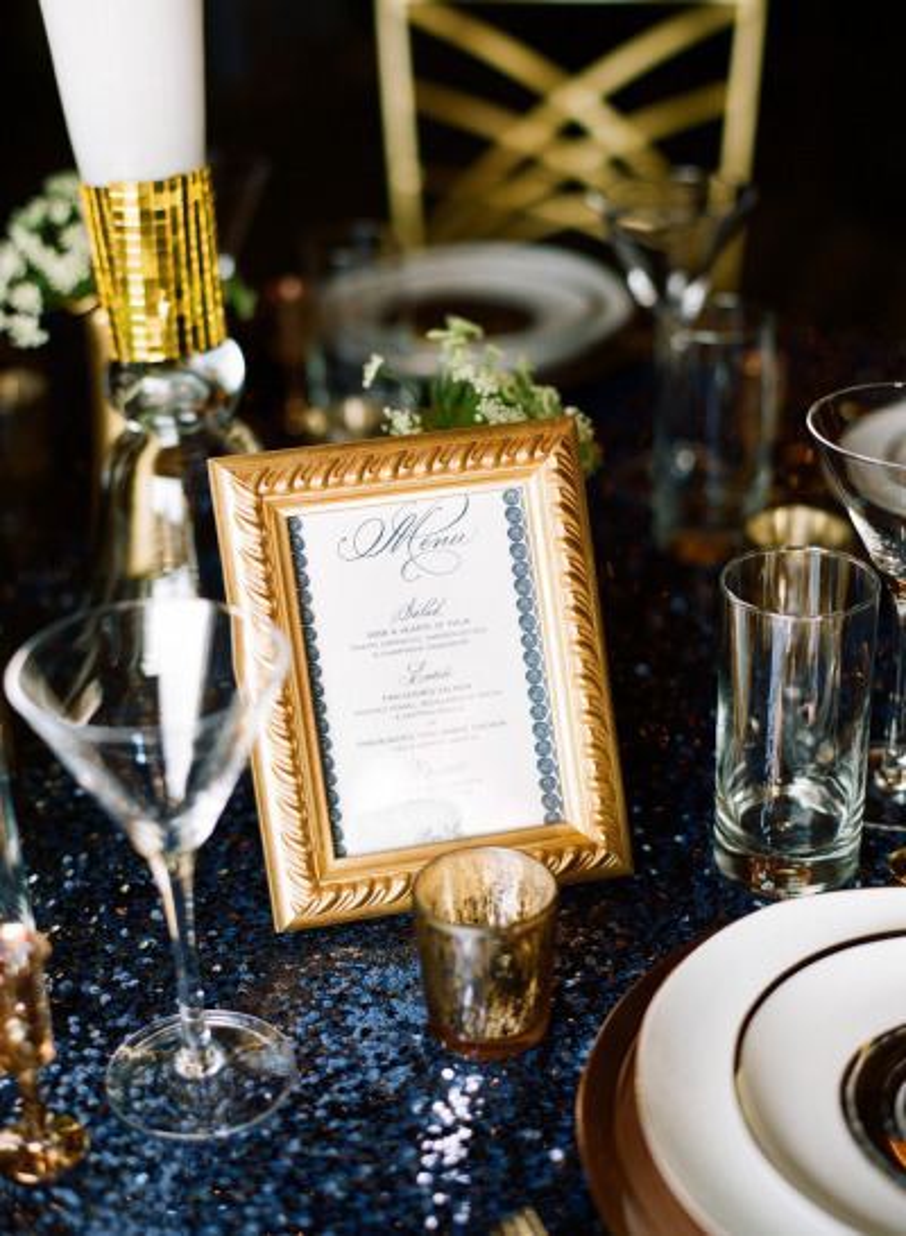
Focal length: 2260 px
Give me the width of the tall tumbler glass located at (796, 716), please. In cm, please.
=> 7.0cm
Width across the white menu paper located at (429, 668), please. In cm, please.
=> 10.5cm
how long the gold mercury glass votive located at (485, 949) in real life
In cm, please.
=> 8.9cm
